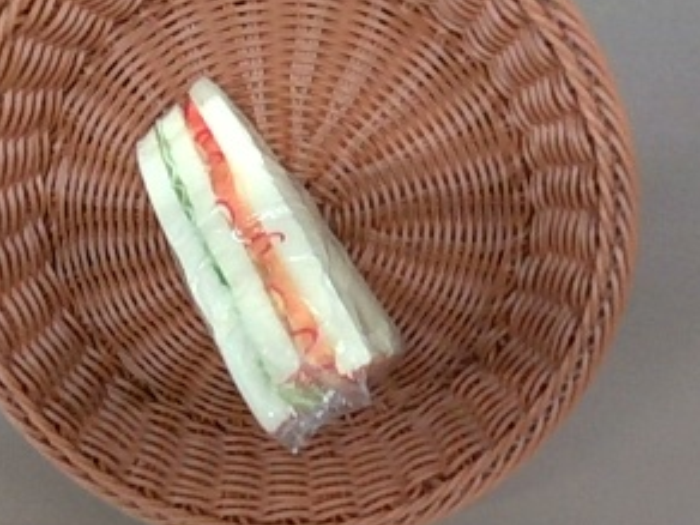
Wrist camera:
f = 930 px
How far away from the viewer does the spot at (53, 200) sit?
Approx. 424 mm.

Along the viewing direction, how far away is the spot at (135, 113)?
Approx. 413 mm.

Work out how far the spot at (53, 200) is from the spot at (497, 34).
Approx. 208 mm.

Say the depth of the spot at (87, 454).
Approx. 414 mm.

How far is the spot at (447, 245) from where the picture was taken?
Approx. 426 mm.

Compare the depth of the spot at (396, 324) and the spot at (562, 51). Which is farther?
The spot at (396, 324).

